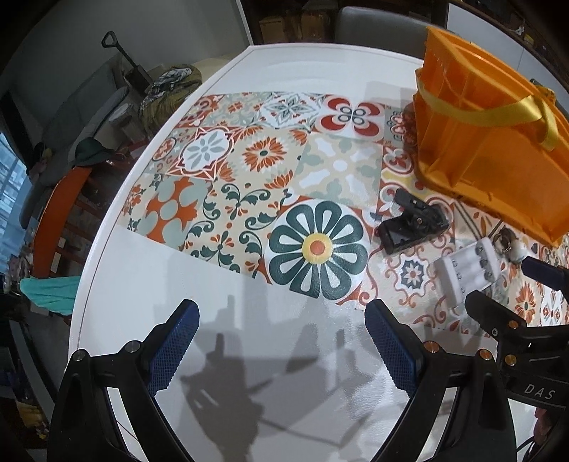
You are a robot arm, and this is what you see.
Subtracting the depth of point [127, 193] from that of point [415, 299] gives -11.2 cm.
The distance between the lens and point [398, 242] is 16.4 cm.
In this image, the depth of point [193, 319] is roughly 10.3 cm.
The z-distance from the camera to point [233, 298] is 19.1 cm.
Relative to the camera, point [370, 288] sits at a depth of 17.3 cm.
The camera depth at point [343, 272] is 18.3 cm.
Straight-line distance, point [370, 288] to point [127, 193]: 35.1 cm.
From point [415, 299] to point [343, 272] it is 7.1 cm.
